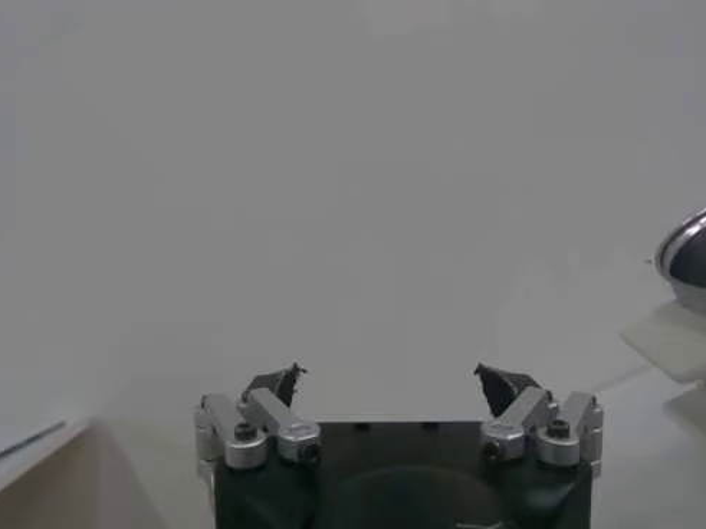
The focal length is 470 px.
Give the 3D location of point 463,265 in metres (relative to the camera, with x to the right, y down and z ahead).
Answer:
(0.141, 0.001, 0.599)

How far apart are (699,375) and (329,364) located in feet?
1.472

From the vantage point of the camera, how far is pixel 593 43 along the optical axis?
54.5 centimetres

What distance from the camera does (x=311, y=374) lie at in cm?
63.5

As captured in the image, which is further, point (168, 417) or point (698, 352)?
point (168, 417)

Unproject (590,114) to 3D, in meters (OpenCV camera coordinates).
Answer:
(0.285, -0.180, 0.559)

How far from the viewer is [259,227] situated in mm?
601

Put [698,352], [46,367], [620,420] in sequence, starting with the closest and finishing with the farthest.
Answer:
[698,352] < [620,420] < [46,367]

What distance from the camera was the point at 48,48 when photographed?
0.569 metres

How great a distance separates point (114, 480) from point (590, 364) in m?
0.677

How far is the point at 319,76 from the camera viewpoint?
56.6 cm

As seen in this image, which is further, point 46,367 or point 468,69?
point 46,367

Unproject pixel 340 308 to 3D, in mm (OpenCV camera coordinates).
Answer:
(-16, 57, 616)

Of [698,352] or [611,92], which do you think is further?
[611,92]

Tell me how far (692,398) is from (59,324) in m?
0.695

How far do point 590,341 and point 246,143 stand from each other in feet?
1.656

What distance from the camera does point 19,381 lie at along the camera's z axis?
64.5 centimetres

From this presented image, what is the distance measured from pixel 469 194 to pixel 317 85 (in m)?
0.227

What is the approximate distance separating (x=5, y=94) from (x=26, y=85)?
2.9 cm

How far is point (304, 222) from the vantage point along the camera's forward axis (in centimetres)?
59.8

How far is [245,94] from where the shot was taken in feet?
1.881

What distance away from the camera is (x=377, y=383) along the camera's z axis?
0.634m

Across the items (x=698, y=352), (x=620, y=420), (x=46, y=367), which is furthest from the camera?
(x=46, y=367)
